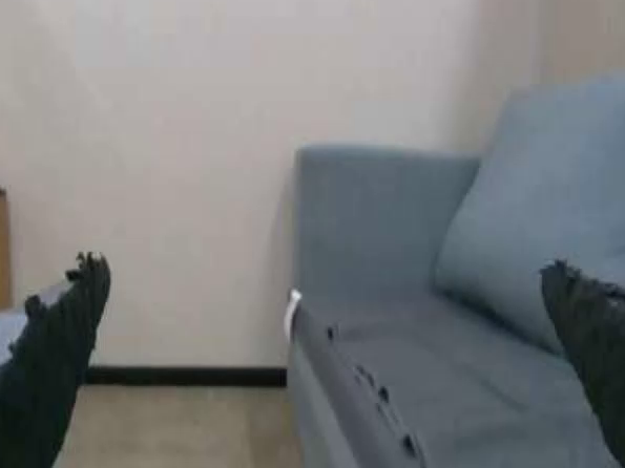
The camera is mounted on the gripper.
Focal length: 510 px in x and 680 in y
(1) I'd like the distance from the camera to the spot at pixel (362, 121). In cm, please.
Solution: 157.7 centimetres
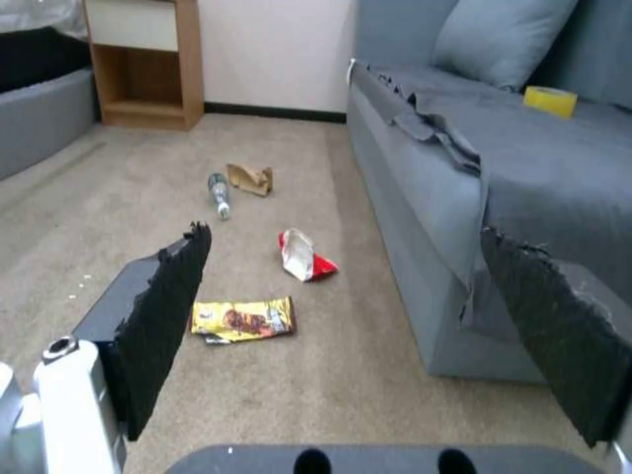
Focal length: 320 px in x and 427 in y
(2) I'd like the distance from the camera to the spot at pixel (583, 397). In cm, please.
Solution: 7.8 centimetres
